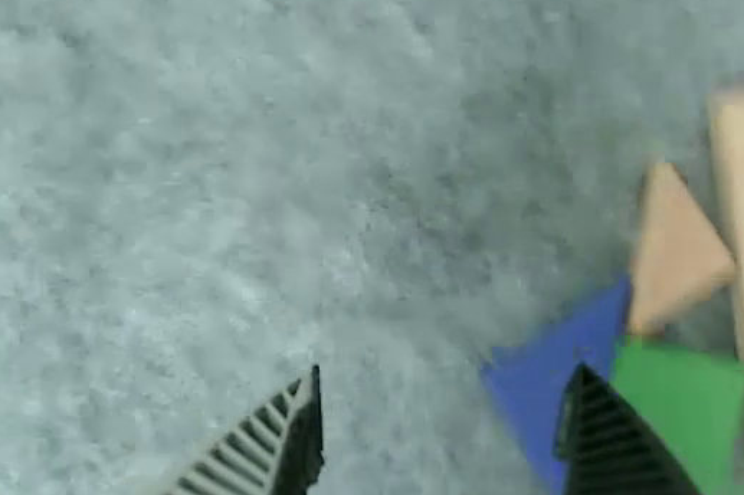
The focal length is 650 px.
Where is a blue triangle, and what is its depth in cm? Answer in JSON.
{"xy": [527, 379], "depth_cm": 17.4}
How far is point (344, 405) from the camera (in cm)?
18.4
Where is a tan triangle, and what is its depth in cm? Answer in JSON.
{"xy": [681, 264], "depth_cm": 17.1}
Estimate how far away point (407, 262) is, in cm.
18.0
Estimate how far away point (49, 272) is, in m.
0.180
